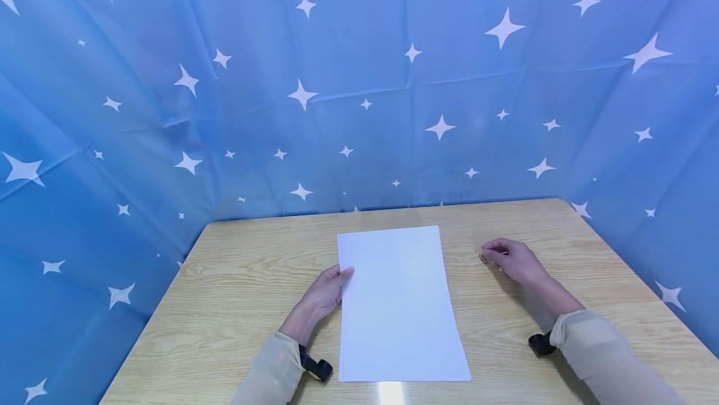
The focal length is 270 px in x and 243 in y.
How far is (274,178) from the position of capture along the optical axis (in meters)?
0.676

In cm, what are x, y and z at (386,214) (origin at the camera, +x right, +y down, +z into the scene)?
(9.6, 3.6, 73.6)

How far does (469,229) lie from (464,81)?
1.182 ft

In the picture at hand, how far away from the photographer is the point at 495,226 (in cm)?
64.2

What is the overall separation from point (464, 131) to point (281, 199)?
48.9 cm

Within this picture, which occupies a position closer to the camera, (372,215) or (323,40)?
(323,40)

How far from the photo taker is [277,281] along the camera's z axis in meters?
0.599

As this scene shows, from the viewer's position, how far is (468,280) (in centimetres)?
55.0

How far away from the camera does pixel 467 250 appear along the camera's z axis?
0.601m

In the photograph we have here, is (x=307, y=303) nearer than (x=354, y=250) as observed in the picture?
Yes

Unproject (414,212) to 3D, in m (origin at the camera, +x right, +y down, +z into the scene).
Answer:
(0.171, 0.031, 0.719)

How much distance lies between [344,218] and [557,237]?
1.674 ft

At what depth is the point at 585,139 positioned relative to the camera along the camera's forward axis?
0.573 metres

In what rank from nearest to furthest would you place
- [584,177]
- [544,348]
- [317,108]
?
1. [544,348]
2. [317,108]
3. [584,177]

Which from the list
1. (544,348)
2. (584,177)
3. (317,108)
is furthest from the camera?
(584,177)

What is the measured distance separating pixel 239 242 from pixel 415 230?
460mm

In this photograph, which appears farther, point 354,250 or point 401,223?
point 401,223

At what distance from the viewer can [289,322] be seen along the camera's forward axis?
45.0cm

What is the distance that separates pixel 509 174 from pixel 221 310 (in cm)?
74.7

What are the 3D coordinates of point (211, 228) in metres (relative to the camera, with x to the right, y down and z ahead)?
(-0.397, 0.082, 0.750)

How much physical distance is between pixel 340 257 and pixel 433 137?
0.359m

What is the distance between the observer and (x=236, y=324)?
0.529 metres

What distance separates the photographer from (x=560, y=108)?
1.760ft
